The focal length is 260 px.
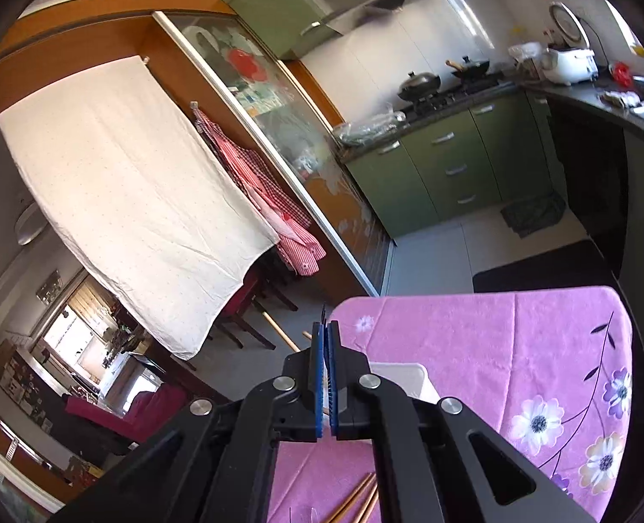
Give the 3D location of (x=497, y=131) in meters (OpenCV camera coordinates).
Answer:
(1.009, -0.759, 1.126)

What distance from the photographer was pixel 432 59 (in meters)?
1.340

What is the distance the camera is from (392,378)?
214 millimetres

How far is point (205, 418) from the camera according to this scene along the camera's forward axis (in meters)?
0.061

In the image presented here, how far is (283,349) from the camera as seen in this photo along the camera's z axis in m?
1.812

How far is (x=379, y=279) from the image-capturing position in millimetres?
1611

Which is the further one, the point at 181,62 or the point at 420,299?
the point at 181,62

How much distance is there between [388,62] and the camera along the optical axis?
1.470 metres

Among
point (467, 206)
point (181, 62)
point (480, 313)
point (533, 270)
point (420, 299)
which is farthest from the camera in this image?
point (467, 206)

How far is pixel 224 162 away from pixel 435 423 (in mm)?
1319

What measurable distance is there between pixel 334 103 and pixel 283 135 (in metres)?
0.888

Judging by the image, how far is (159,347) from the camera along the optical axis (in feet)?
4.241

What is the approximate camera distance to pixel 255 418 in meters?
0.063

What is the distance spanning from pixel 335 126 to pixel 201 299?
1401 mm

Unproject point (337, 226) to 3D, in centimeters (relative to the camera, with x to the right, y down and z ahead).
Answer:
(8.2, -18.7, 138.3)

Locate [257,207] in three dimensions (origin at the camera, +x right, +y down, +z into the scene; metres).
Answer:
(-0.303, -0.258, 1.205)

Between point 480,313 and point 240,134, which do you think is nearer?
point 480,313

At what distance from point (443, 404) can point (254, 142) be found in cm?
123.6

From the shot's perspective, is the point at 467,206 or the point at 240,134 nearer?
the point at 240,134

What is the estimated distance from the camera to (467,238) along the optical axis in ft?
5.018

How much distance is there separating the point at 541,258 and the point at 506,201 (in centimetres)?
53.7

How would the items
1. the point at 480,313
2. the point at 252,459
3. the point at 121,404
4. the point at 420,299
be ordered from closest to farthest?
the point at 252,459
the point at 480,313
the point at 420,299
the point at 121,404

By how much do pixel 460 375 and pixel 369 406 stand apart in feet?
1.048
